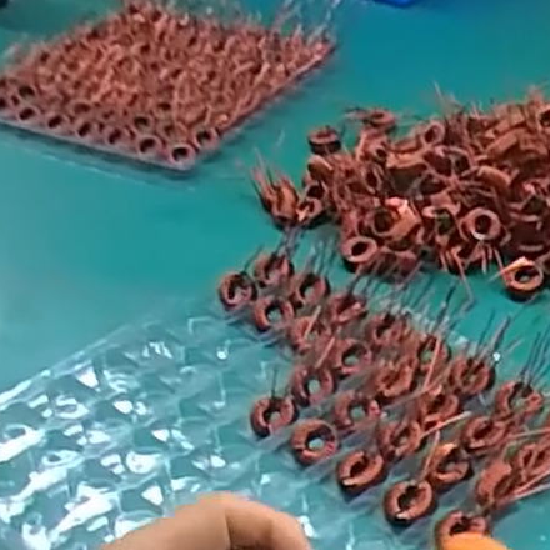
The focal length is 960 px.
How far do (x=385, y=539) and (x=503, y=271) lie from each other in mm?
235

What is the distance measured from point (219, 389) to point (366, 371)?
3.51 inches

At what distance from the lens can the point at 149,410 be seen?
56.7cm

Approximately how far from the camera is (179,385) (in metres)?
0.58

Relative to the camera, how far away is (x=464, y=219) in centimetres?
66.9

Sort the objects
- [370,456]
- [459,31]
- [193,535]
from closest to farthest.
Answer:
[193,535], [370,456], [459,31]

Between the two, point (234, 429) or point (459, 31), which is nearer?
point (234, 429)

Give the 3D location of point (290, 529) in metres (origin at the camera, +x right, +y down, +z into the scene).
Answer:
(0.005, 0.085, 0.317)

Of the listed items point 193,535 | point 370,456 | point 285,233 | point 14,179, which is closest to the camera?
point 193,535

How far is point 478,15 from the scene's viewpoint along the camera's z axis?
1.06 meters

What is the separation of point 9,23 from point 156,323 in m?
0.56

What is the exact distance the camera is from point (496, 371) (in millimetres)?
557

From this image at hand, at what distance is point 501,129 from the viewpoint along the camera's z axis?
741 millimetres

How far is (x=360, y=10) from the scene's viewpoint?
1.03 m

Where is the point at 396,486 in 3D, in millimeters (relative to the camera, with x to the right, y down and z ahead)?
(64, 111, 495)

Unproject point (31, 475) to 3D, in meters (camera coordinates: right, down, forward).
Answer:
(-0.130, 0.108, 0.522)

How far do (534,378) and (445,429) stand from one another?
67 mm

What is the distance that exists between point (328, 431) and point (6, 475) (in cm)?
17.4

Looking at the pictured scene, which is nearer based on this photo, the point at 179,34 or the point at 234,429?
the point at 234,429

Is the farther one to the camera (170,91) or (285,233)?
(170,91)

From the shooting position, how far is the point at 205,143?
804mm

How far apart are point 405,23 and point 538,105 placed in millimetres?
330

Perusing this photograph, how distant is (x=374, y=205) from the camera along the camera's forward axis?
0.71 metres
